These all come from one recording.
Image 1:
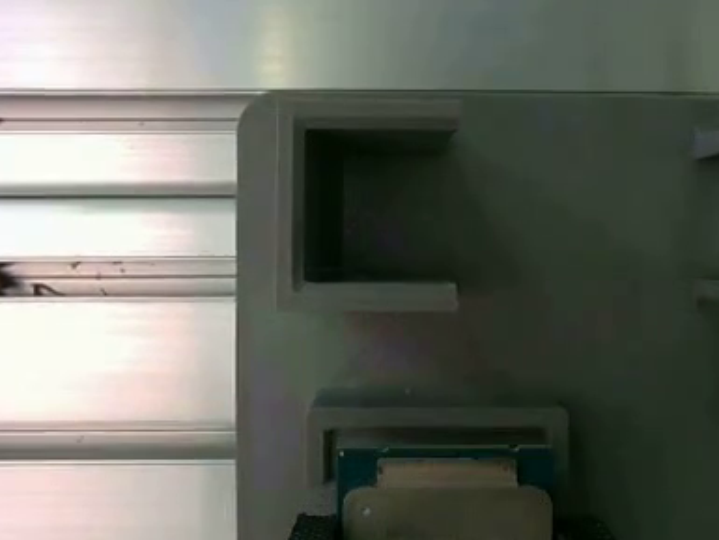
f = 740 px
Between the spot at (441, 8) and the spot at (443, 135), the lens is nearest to the spot at (443, 135).
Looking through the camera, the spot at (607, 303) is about 17.1 centimeters away.
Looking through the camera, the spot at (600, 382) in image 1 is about 17.2 centimeters away.
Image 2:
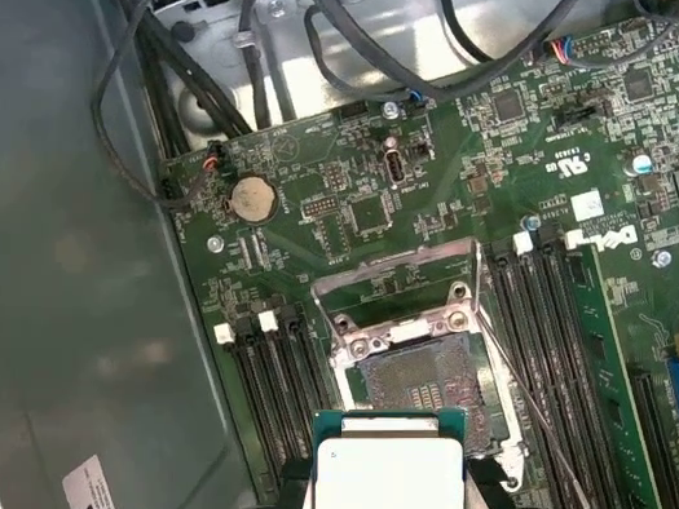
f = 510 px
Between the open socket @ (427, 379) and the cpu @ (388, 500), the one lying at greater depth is the open socket.
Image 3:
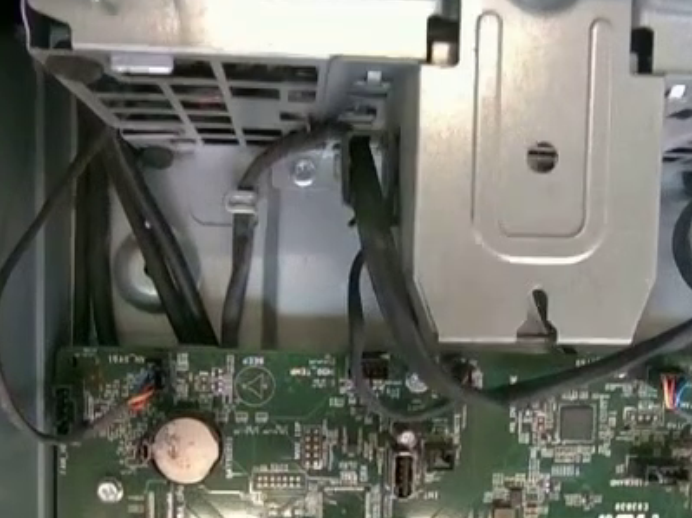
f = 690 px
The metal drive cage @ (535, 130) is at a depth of 13.6 centimeters.
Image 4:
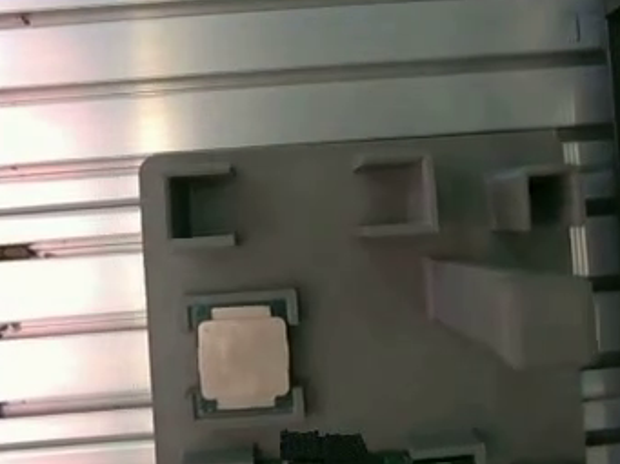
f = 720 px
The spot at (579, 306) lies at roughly 23.2 centimeters from the camera.
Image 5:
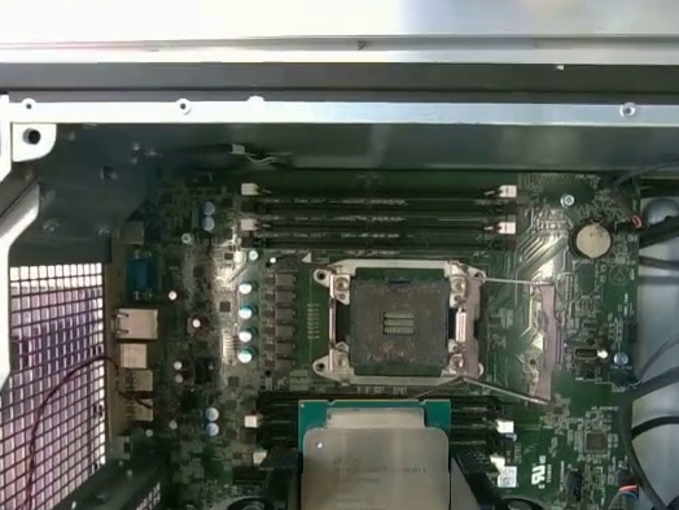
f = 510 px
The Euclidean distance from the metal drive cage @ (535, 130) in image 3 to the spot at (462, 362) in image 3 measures 9.8 centimeters.
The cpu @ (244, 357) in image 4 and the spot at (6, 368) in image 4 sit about 12.4 centimeters from each other.
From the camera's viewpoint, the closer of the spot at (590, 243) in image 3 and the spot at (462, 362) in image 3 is the spot at (590, 243) in image 3.
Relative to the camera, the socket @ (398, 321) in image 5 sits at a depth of 31.0 centimeters.
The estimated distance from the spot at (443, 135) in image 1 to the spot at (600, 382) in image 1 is 7.3 centimeters.
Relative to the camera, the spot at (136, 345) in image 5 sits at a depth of 29.0 centimeters.
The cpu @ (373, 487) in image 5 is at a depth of 14.3 centimeters.
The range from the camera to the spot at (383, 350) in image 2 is 23.4 centimeters.
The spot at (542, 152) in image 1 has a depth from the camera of 17.0 centimeters.
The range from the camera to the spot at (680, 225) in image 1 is 16.9 centimeters.
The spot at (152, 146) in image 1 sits 17.9 centimeters from the camera.
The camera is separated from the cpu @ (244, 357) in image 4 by 34.9 centimeters.
